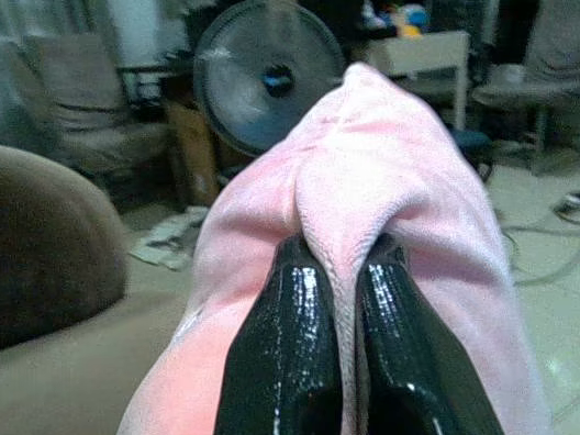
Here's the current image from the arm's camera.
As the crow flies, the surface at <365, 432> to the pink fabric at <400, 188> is 2.1 in.
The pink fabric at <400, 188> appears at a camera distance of 4.0 in.
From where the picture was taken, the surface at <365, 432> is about 2.6 in away.
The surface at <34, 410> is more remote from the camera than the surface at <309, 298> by 15.9 in.
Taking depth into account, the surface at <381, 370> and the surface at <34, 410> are 20.8 in apart.
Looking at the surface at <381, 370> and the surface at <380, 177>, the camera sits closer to the surface at <381, 370>.
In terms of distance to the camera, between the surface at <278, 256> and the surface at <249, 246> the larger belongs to the surface at <249, 246>.
